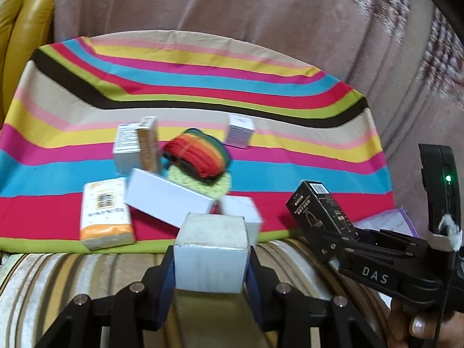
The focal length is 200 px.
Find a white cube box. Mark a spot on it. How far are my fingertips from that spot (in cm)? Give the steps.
Where the fingertips would meet: pixel (211, 251), depth: about 13.1 cm
White cube box: pixel (211, 250), depth: about 9.7 cm
Forward = object depth - fingertip depth = 9.7 - 13.1 = -3.4 cm
Right of the fingertips: about 0.0 cm
Down from the fingertips: about -1.0 cm
Distance = sqrt(forward^2 + right^2 + down^2) = sqrt((-3.4)^2 + 0.0^2 + (-1.0)^2) = 3.5 cm
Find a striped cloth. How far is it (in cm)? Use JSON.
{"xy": [81, 87], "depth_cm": 28.8}
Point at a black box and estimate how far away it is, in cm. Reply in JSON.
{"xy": [312, 205], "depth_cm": 18.1}
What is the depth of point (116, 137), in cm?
22.2
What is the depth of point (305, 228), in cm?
18.5
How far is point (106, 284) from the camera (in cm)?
12.2
